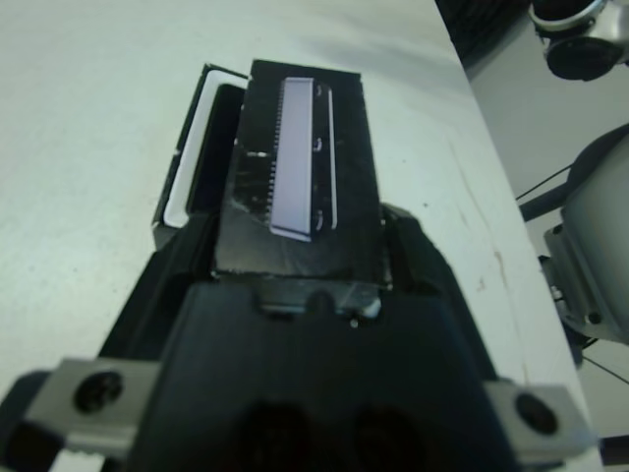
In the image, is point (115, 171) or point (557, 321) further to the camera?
point (557, 321)

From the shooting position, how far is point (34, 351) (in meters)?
0.105

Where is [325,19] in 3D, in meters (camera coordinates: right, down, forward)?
(0.028, -0.235, 0.309)

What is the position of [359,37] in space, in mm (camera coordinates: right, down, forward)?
(64, -217, 312)

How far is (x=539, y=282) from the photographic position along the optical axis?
0.202 metres

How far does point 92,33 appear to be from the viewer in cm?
18.3

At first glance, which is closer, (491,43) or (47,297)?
(47,297)

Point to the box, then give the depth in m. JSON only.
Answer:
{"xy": [182, 166], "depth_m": 0.129}

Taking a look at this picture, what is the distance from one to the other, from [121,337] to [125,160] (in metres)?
0.121

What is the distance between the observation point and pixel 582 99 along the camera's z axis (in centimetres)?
89.3

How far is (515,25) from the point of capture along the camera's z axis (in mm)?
1151

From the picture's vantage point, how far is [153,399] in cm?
4.1

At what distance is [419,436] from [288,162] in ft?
0.284

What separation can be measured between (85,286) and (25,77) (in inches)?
5.03

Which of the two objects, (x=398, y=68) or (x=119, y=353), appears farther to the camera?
(x=398, y=68)

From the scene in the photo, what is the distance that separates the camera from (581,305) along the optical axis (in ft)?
0.759

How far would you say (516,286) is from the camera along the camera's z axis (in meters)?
0.193

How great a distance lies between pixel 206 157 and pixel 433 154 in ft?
0.618
